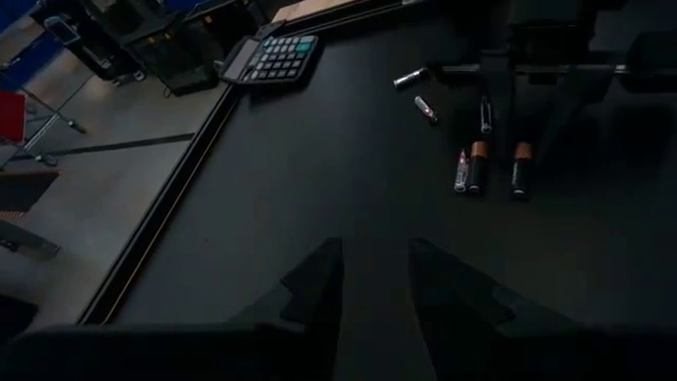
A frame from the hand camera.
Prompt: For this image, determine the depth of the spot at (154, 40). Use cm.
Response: About 247.7 centimeters

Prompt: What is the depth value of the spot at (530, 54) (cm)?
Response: About 27.8 centimeters

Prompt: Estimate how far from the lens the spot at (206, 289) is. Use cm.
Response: About 36.6 centimeters

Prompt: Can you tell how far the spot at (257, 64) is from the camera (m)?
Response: About 0.570 meters

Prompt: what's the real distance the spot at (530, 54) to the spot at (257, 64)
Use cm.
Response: About 42.7 centimeters

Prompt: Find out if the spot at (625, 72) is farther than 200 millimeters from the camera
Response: Yes

